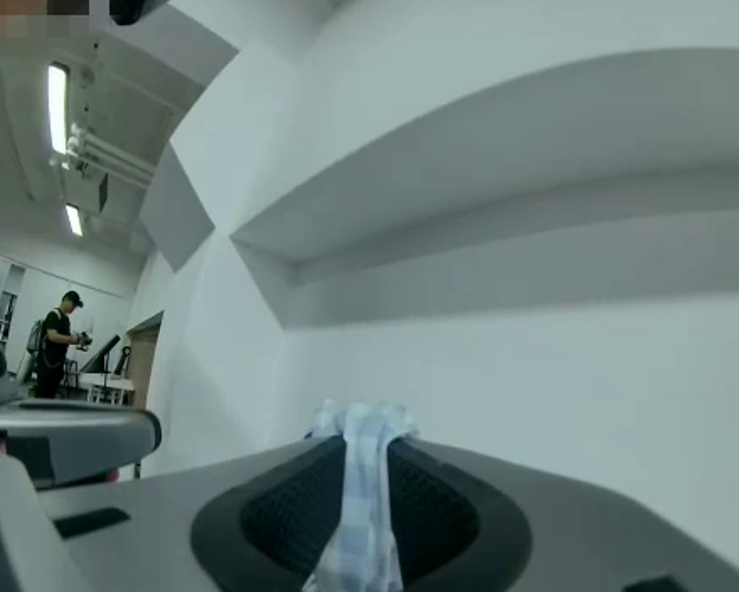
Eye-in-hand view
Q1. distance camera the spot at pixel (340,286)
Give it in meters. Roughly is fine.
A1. 0.44 meters

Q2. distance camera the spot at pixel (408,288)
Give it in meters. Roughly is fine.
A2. 0.35 meters

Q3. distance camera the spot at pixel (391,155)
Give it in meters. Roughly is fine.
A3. 0.26 meters

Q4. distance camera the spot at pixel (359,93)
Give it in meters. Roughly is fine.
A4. 0.31 meters

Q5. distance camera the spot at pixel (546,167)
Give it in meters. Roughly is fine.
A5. 0.24 meters

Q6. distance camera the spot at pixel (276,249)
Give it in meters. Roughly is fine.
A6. 0.49 meters

